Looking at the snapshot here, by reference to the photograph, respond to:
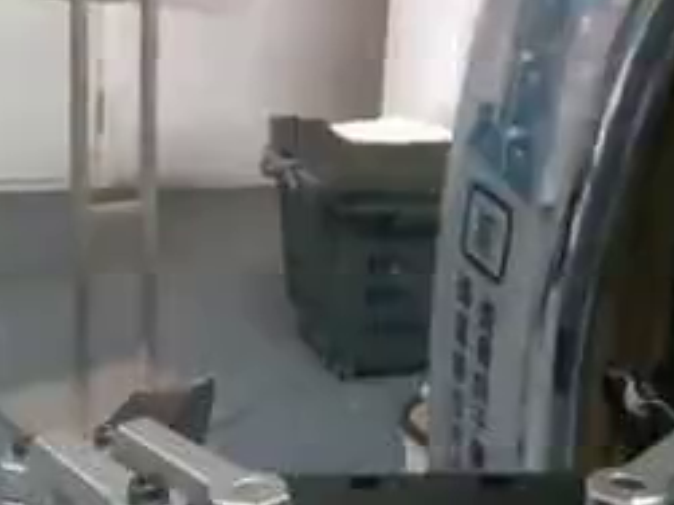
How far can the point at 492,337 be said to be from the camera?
0.24 m

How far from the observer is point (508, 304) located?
0.23 m

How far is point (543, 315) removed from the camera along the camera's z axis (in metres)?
0.23

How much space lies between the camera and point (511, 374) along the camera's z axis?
237 millimetres

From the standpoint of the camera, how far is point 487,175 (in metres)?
0.24

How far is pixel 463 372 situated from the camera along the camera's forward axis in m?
0.26

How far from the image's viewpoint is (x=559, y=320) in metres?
0.22
